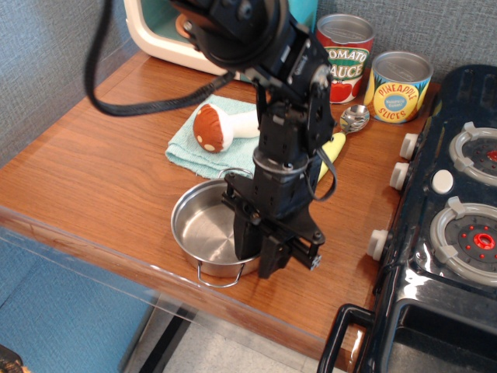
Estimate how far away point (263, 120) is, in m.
0.316
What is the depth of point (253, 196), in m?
0.357
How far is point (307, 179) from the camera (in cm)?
35.0
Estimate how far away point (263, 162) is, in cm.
32.4
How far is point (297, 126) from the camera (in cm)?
30.2
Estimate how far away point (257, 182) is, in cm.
34.7
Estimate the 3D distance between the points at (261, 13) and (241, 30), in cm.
1.2
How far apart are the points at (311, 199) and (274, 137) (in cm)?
7.6
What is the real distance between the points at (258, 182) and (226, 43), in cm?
14.4
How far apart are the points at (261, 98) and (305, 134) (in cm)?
3.8
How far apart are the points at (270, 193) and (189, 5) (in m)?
0.172
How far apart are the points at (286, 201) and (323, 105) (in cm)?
7.9
